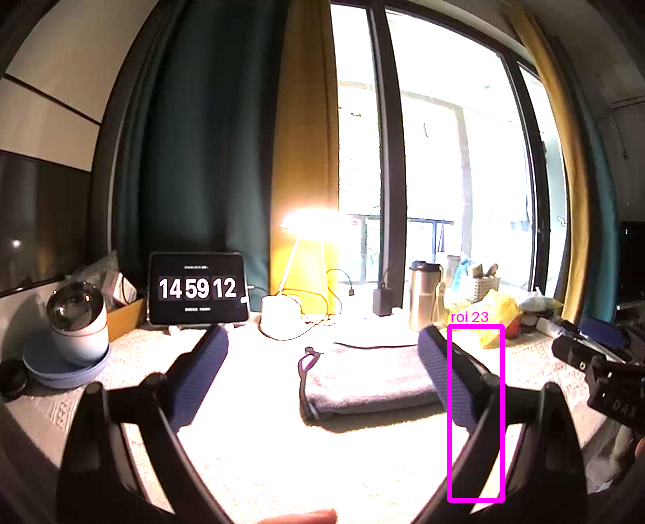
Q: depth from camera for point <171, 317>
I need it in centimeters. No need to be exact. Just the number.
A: 47
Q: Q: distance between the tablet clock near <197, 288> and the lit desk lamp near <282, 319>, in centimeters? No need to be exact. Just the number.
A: 21
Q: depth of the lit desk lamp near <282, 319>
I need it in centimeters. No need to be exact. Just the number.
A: 54
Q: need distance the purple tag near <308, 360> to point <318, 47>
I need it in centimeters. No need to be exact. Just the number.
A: 76
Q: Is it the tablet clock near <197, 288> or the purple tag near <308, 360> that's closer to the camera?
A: purple tag
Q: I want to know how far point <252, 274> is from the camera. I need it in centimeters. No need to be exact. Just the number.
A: 62
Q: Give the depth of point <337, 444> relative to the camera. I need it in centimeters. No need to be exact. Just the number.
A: 22
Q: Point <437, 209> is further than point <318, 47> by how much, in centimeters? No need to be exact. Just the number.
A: 206
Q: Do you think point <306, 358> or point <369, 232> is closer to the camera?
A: point <306, 358>
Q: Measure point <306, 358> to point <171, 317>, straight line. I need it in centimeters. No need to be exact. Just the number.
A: 32
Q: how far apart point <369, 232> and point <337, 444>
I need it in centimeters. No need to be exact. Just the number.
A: 215
